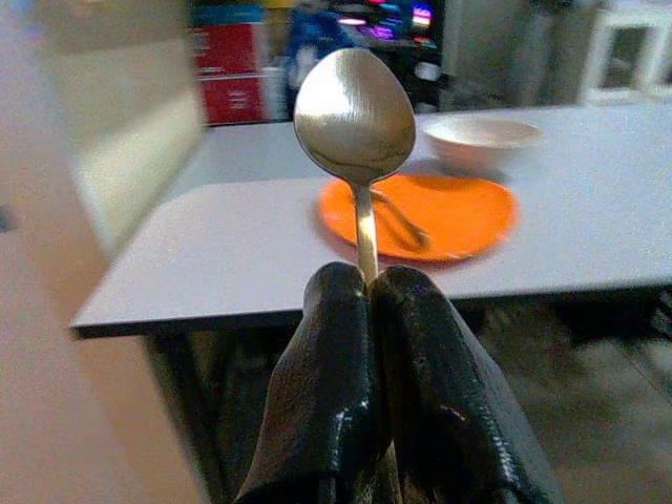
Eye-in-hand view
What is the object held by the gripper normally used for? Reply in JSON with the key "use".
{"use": "eating, stirring or serving food"}
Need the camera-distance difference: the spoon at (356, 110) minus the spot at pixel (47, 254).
about -34cm
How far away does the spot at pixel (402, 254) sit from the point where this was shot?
about 38cm
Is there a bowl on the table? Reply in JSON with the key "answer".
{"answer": "yes"}
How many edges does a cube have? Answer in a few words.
It has twelve edges
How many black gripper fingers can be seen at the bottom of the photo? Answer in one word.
Two
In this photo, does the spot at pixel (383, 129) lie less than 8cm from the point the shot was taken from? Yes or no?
no
